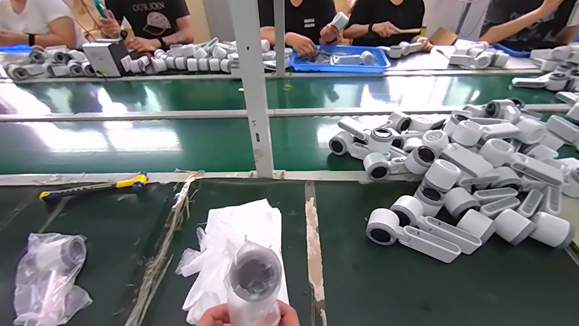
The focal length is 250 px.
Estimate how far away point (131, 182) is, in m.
0.628
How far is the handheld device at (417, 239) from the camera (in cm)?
50.1
